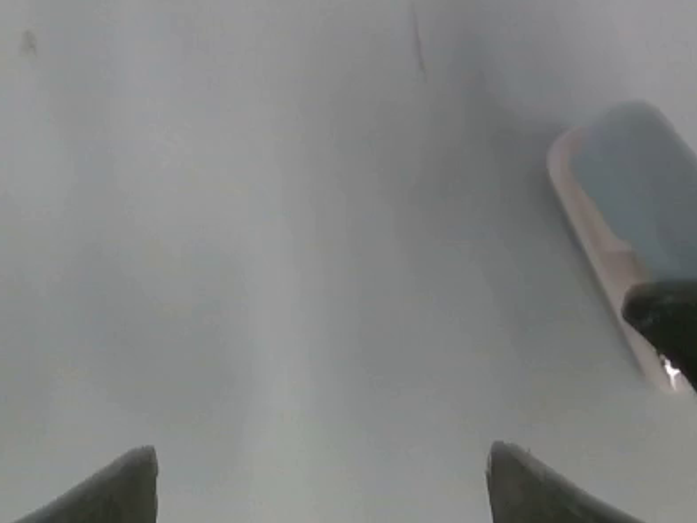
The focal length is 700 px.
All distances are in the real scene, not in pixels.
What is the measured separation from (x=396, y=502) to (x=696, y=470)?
11.6 cm

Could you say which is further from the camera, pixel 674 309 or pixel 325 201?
pixel 325 201

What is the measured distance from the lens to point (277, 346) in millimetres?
235

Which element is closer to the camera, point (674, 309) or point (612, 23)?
point (674, 309)

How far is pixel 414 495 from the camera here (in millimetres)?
241

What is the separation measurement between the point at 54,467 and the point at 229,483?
0.207ft

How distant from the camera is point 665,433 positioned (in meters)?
0.248

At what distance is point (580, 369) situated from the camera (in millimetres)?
244

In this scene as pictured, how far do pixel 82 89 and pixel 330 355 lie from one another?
12.4 cm

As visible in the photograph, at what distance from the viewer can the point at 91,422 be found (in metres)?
0.232

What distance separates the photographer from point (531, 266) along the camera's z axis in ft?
0.788

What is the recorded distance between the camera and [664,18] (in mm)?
241

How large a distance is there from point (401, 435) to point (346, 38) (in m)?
0.141

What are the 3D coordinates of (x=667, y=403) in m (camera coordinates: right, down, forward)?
(0.120, 0.054, 0.247)

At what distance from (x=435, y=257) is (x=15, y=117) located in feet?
0.497

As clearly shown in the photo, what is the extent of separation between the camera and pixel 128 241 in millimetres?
229

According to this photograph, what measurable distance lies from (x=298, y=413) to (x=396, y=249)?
0.224ft

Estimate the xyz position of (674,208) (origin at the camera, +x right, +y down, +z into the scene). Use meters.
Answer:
(0.099, -0.016, 0.202)

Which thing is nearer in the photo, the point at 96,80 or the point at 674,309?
the point at 674,309

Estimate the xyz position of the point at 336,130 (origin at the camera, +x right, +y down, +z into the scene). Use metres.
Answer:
(-0.004, -0.045, 0.233)

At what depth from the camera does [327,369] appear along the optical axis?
0.776 feet
